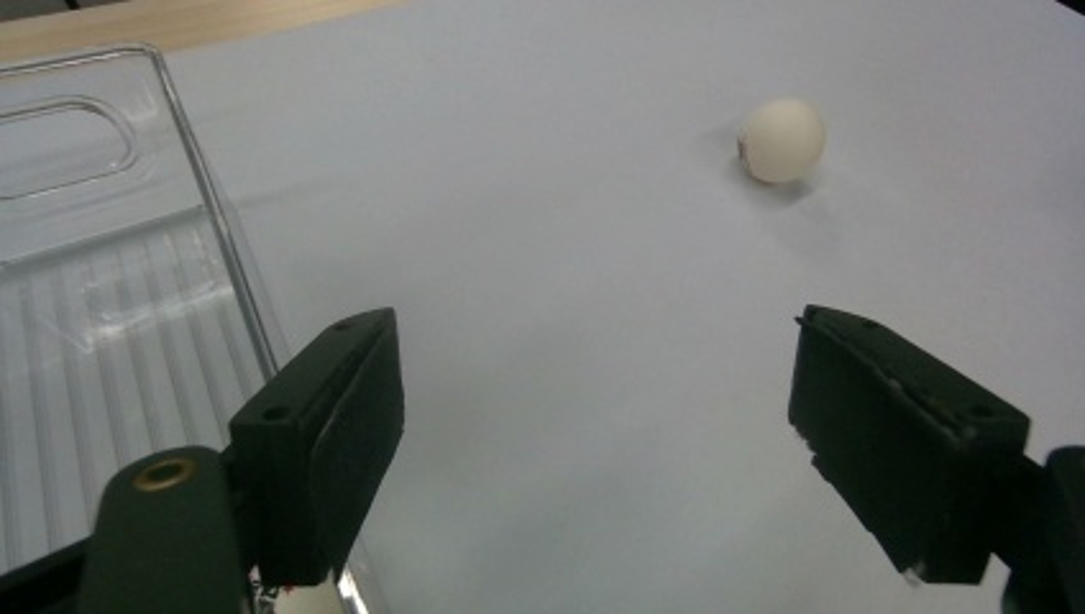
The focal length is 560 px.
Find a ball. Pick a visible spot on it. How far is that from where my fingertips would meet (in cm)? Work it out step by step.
Where the fingertips would meet: pixel (590, 344), depth ≈ 11.4 cm
Ball: pixel (779, 141), depth ≈ 25.8 cm
Forward = object depth - fingertip depth = 25.8 - 11.4 = 14.4 cm
Right of the fingertips ≈ 10.0 cm
Down from the fingertips ≈ -8.5 cm
Distance = sqrt(forward^2 + right^2 + down^2) = sqrt(14.4^2 + 10.0^2 + (-8.5)^2) = 19.5 cm
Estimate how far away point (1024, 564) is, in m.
0.061
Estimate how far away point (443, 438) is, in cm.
19.5
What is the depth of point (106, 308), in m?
0.210
